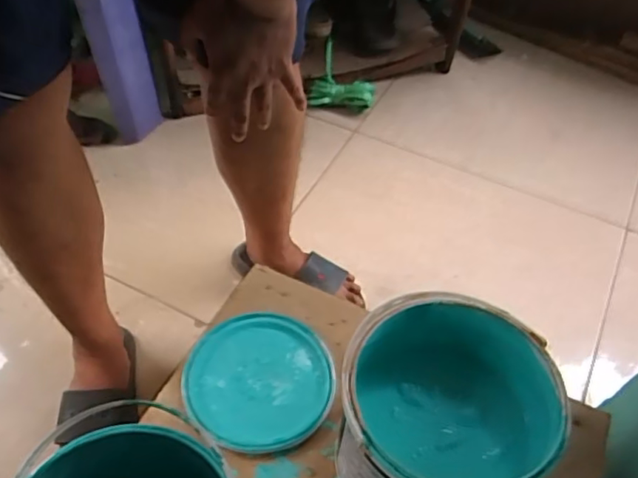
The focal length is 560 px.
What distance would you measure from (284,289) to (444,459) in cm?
31.6

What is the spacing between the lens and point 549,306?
98.4 centimetres

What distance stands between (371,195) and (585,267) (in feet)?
1.359

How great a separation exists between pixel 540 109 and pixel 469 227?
38.7 centimetres

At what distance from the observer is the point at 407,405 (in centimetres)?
53.4

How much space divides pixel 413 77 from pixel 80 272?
982 millimetres

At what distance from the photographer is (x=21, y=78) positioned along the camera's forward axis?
495 mm

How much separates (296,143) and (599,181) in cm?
73.6

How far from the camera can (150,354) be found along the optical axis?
34.51 inches

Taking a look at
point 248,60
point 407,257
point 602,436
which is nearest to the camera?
point 248,60

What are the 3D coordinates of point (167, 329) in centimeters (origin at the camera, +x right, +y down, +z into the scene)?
(-25.4, 15.2, 90.8)

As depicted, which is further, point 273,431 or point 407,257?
point 407,257

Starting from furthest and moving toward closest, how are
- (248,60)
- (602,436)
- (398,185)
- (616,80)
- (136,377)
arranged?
(616,80), (398,185), (136,377), (602,436), (248,60)

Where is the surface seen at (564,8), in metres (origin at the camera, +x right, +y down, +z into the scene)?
(0.577, -0.539, 1.416)

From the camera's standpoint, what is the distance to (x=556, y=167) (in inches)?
47.74

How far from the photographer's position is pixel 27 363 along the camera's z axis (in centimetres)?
86.2

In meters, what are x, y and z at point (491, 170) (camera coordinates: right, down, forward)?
(0.361, -0.140, 1.214)

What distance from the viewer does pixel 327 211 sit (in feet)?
3.607

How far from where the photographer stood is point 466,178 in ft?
3.872

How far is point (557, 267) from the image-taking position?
41.21 inches

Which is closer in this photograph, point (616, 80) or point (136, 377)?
point (136, 377)

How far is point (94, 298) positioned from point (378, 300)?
1.520ft
